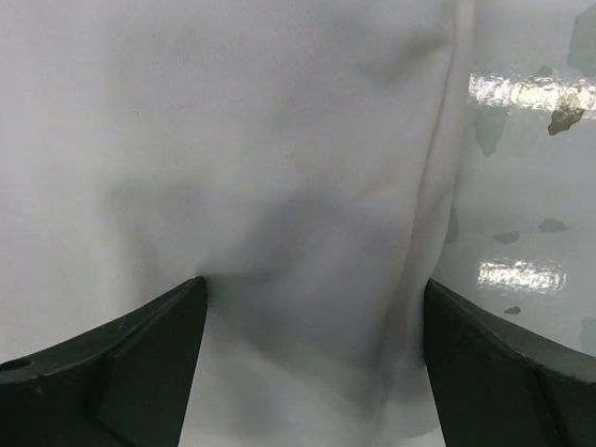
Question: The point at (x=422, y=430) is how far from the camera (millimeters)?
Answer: Close to 164 mm.

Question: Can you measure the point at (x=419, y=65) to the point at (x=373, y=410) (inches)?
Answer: That's roughly 4.8 in.

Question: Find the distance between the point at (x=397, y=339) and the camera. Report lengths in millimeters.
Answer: It's roughly 147 mm from the lens.

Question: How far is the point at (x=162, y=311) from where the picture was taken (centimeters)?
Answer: Roughly 11.0 cm.

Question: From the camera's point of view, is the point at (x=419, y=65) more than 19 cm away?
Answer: No

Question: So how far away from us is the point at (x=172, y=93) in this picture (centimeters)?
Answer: It's about 13.6 cm away.

